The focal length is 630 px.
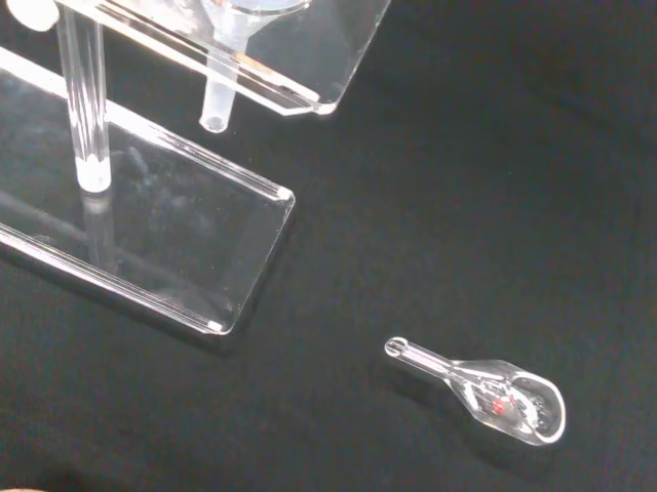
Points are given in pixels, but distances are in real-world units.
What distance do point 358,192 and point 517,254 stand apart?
110 millimetres

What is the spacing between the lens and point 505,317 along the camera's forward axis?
38.0 cm

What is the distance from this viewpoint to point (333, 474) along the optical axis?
1.033 ft

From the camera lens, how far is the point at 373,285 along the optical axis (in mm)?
363

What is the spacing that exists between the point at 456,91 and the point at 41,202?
27.7 cm

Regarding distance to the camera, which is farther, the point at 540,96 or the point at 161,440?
the point at 540,96

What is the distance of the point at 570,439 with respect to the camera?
0.361m

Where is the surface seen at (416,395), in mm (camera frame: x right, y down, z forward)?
(46, 81, 344)

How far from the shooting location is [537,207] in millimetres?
422

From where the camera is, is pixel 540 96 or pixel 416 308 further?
pixel 540 96

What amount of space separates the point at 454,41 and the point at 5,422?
37.4 cm

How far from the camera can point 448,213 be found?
39.8 centimetres

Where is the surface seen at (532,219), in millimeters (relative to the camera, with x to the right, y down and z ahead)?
(133, -18, 416)

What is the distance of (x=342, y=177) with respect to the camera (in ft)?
1.266

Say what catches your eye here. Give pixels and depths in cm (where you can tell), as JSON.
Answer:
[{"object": "base plate", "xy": [155, 240], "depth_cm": 33.4}, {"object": "small glass scoop", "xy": [491, 388]}]

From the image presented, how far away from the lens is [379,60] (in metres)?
0.432

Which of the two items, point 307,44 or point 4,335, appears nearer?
point 307,44

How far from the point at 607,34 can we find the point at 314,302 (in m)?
0.353
